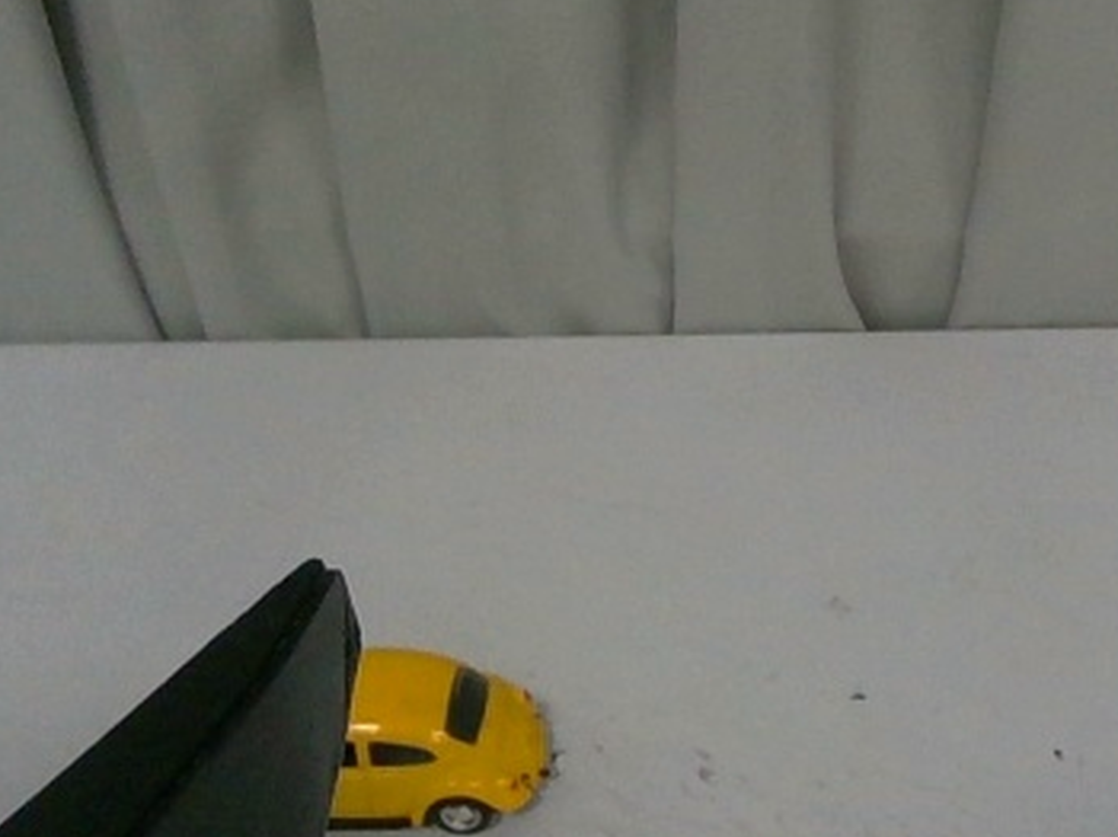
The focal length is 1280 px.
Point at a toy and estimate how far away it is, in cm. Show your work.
Pixel: (445, 745)
Opposite edges: (440, 825), (449, 659)
Apparent size = sqrt((449 - 440)**2 + (825 - 659)**2) = 166 px
True size ~ 4.8 cm
Distance = focal length * true size / apparent size = 1280 * 4.8 / 166 = 37.0 cm
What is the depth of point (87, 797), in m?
0.073
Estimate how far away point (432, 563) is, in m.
0.476
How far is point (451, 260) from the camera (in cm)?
53.5
